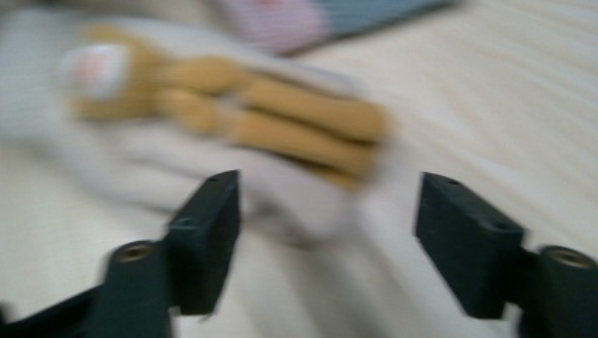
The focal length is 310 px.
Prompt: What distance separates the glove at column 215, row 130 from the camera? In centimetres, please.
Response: 13.8 cm.

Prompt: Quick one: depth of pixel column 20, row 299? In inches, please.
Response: 5.3 in.

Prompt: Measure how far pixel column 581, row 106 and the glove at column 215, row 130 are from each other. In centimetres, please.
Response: 18.1 cm.

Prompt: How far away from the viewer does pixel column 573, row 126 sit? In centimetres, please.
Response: 14.8 cm.

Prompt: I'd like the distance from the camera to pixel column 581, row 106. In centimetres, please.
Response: 15.3 cm.

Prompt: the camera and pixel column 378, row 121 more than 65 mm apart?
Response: Yes.

